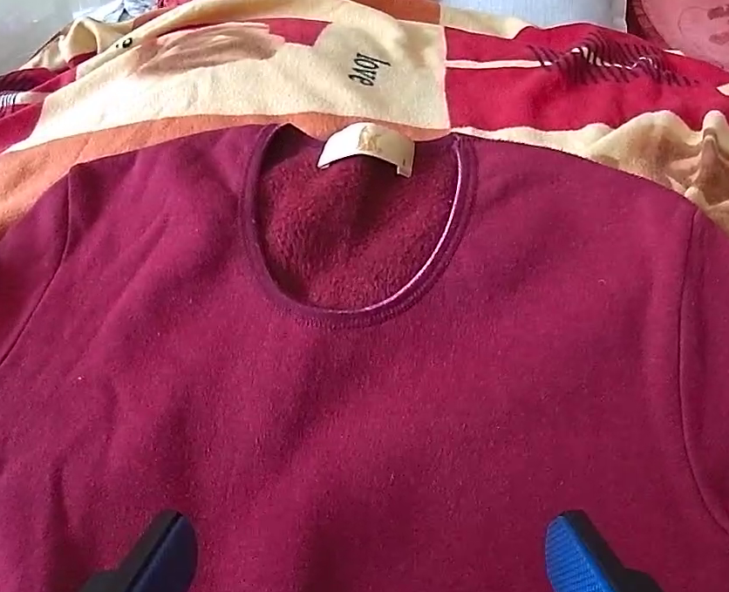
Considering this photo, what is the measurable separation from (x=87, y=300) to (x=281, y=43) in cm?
23.2

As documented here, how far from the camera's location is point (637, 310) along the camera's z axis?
20.1 centimetres

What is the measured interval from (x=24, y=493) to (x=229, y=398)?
99mm

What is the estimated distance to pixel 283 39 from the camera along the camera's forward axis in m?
0.363

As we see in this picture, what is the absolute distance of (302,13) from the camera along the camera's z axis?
16.55 inches

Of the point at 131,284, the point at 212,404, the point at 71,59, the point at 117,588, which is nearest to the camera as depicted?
the point at 117,588

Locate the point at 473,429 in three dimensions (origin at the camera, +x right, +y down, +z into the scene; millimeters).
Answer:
(40, 49, 191)

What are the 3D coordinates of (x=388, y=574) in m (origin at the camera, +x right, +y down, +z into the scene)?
(0.008, 0.094, 0.164)

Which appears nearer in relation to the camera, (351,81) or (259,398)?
(259,398)

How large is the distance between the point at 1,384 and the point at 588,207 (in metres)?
0.281

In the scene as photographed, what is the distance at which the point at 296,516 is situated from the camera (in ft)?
0.585

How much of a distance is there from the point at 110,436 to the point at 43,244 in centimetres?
12.6

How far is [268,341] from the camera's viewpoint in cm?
21.9

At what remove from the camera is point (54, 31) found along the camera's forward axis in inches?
45.51

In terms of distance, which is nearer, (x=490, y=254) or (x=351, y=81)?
(x=490, y=254)

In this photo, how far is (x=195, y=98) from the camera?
0.320 m

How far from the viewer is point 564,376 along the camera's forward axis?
0.197 m

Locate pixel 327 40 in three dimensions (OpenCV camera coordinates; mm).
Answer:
(-28, -193, 370)

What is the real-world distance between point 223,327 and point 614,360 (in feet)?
0.533

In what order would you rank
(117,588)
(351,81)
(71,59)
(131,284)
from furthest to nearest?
(71,59), (351,81), (131,284), (117,588)

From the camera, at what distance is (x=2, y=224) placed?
277 millimetres

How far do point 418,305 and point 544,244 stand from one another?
0.201 ft

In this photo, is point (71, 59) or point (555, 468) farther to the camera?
point (71, 59)
